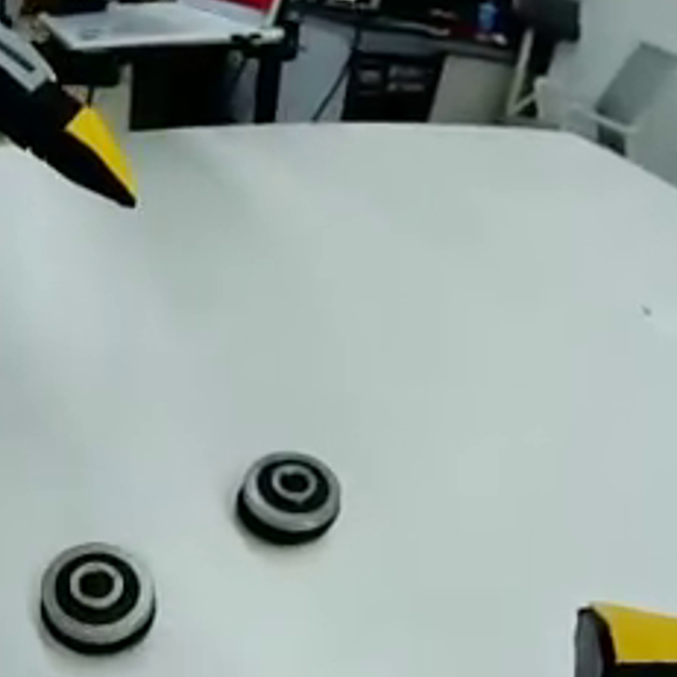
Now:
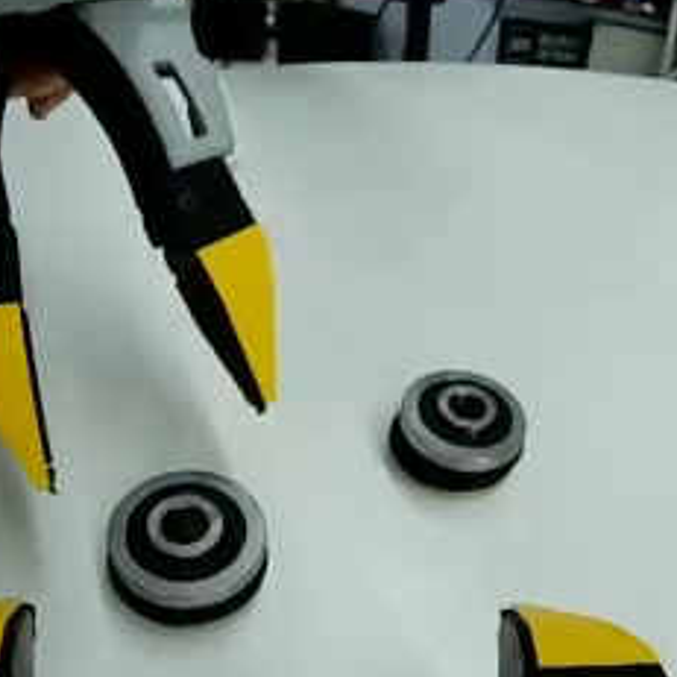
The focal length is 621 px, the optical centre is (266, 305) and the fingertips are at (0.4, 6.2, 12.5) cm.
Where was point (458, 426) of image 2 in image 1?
[287, 498]
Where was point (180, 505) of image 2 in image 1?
[92, 570]
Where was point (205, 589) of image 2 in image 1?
[114, 630]
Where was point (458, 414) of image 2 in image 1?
[287, 489]
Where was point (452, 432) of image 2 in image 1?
[283, 503]
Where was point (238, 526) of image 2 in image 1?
[134, 584]
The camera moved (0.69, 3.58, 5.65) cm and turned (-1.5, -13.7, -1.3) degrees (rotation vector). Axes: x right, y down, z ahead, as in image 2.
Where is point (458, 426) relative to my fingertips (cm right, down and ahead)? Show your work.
Match in image 1: (287, 498)
Lens distortion: small
Without the rotation = (287, 498) rotated by (1.5, 13.7, 1.3) degrees = (435, 489)
Parallax in y = 489 − 426 = 63 px
Pixels from centre = 489 − 305 = 184 px
Depth = (focal length × move down − pixels from centre × move ahead) / parallax = (621 × 3.58 − 184 × 5.65) / 63 = (2223.18 − 1039.6) / 63 = 1183.58 / 63 = 18.8 cm
Right of the camera ≈ 6.1 cm
Down from the camera ≈ 3.8 cm
From the fingertips = (right, down, depth) − fingertips = (6.1, 3.8, 18.8) − (0.4, 6.2, 12.5) = (5.7, -2.4, 6.3) cm
Between the fingers? no
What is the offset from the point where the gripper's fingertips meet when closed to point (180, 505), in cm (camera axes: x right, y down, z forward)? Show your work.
Match in image 1: (92, 570)
Lens distortion: too large to triangulate
Estimated depth ≈ 15.6 cm
Right of the camera ≈ -2.3 cm
Down from the camera ≈ 5.3 cm
From the fingertips = (right, down, depth) − fingertips = (-2.3, 5.3, 15.6) − (0.4, 6.2, 12.5) = (-2.7, -0.9, 3.1) cm
Between the fingers? no
